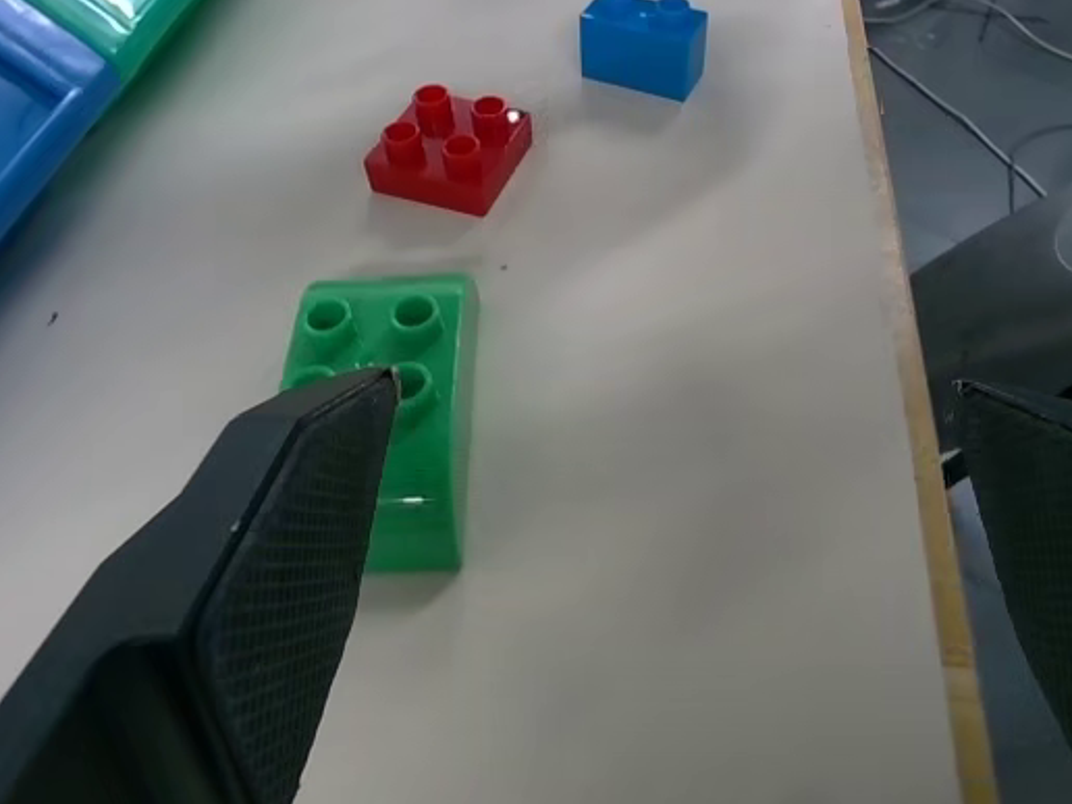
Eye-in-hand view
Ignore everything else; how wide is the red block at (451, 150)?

approx. 3.4 cm

